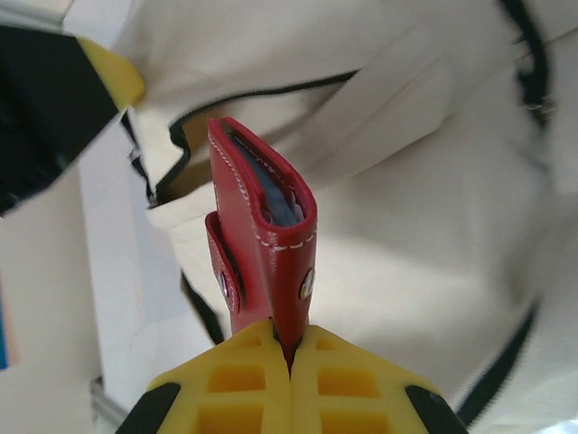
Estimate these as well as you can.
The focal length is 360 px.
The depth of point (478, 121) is 6.4in.
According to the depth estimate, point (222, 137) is 3.8in from the camera.
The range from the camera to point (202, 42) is 8.3in.
